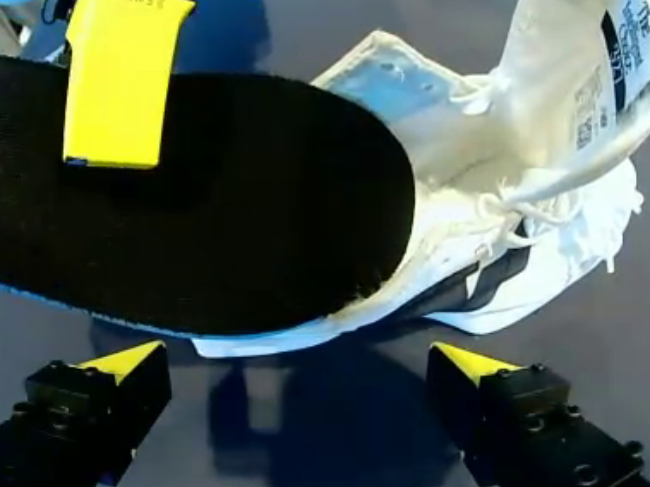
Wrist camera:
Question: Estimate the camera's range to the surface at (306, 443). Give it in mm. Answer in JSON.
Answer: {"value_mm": 176}

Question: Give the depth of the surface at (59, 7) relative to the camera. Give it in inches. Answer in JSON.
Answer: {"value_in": 3.8}

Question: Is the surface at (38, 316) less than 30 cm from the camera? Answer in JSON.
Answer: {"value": true}

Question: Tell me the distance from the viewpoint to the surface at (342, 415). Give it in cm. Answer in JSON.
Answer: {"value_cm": 18.1}

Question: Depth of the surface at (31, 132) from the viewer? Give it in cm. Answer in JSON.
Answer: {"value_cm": 5.8}

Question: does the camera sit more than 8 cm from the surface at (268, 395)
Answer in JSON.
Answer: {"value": true}

